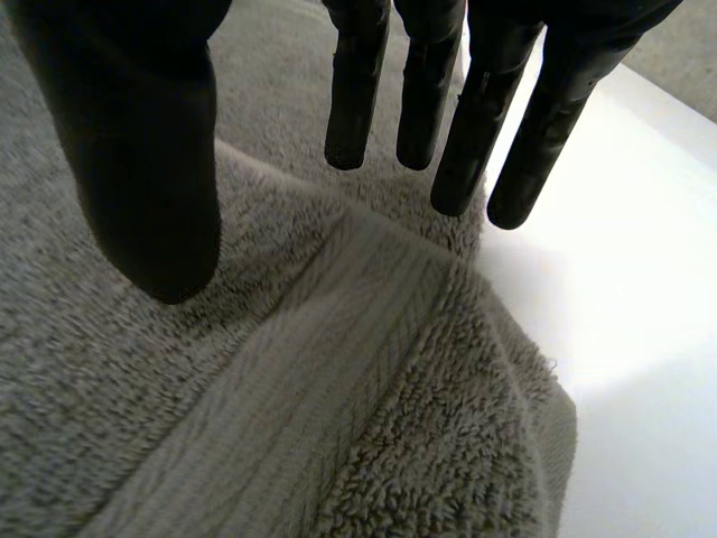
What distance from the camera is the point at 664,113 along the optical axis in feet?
1.546

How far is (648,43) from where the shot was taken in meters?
0.536

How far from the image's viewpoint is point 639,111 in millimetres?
462

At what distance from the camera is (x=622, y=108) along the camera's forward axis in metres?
0.460

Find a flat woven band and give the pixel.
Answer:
(326,371)

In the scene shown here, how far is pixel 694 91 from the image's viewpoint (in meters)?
0.505

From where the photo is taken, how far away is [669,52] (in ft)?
1.703
